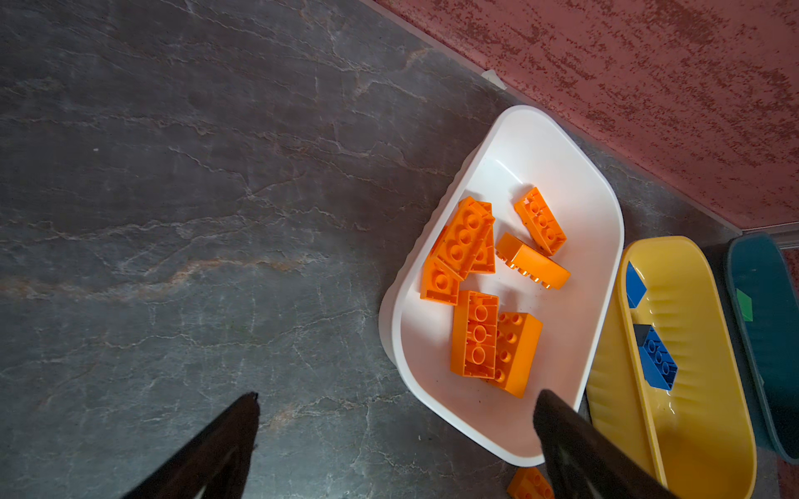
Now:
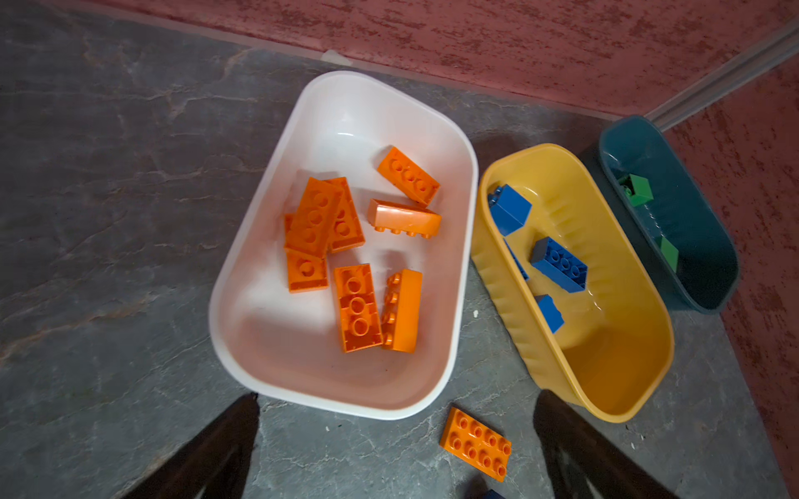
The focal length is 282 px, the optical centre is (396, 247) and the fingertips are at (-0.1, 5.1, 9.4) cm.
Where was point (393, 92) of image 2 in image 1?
[569, 142]
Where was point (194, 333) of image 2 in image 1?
[334, 306]
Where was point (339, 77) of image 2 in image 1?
[530, 112]
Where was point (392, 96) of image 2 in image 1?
[566, 145]
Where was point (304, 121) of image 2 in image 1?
[487, 144]
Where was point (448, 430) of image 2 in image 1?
[519, 480]
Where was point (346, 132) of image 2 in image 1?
[499, 160]
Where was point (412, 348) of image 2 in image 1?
[520, 394]
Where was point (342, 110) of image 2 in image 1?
[508, 140]
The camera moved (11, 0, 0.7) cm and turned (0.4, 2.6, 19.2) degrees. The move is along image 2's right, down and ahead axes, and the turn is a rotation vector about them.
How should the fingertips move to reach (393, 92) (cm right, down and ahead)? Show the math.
Same point in image 1: (569, 142)
Lens distortion: small
Without the rotation = (569, 142) rotated by (-0.4, -2.6, -19.2) degrees = (509, 99)
Parallax in x = 509 - 393 = 116 px
Pixels from centre = 509 - 396 = 113 px
Depth = (focal length × move right - pixels from centre × move ahead) / parallax = (282 × 11 - 113 × 0.7) / 116 = (3102 - 79.1) / 116 = 3022.9 / 116 = 26.1 cm
Right of the camera ≈ -0.3 cm
Down from the camera ≈ -13.5 cm
Offset = (right, down, depth) - fingertips = (-0.3, -13.5, 26.1) - (-0.1, 5.1, 9.4) = (-0.2, -18.6, 16.7) cm
Between the fingers? no
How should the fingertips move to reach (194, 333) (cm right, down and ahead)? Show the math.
Same point in image 1: (334, 306)
Lens distortion: small
Without the rotation = (334, 306) rotated by (-0.4, -2.6, -19.2) degrees = (344, 328)
Parallax in x = 344 - 194 = 150 px
Pixels from centre = 344 - 396 = -52 px
Depth = (focal length × move right - pixels from centre × move ahead) / parallax = (282 × 11 - (-52) × 0.7) / 150 = (3102 - (-36.4)) / 150 = 3138.4 / 150 = 20.9 cm
Right of the camera ≈ -15.0 cm
Down from the camera ≈ 6.0 cm
Offset = (right, down, depth) - fingertips = (-15.0, 6.0, 20.9) - (-0.1, 5.1, 9.4) = (-14.9, 0.9, 11.5) cm
Between the fingers? no
